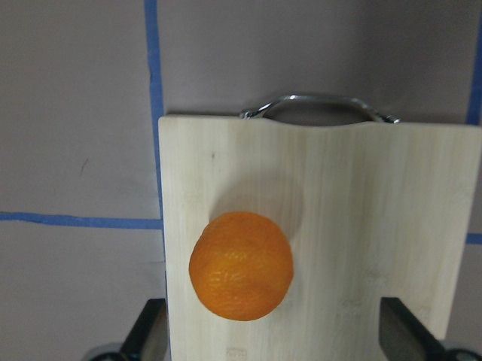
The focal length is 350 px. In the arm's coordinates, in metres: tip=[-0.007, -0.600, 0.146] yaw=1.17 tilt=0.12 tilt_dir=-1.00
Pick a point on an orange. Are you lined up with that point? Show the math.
Orange: at (241, 265)
Going straight down, the gripper lands at: (269, 245)
Offset right in the image ≈ -0.018 m
Offset up in the image ≈ -0.009 m
Image right, in the arm's axes = (cos(yaw), sin(yaw)) = (cos(1.17), sin(1.17)) = (0.390, 0.921)
Image up, in the arm's axes = (-sin(yaw), cos(yaw)) = (-0.921, 0.390)
Move = offset right × image right + offset up × image up = -0.018 × (0.390, 0.921) + (-0.009) × (-0.921, 0.390) = (0.001, -0.020) m
Goal = tip + move = (-0.007, -0.600) + (0.001, -0.020) = (-0.006, -0.620) m
Length of the move = √(0.001² + (-0.020)²) = 0.02002 m
Lined up (within 0.02 m)? 0.02002 ≥ 0.02, so no
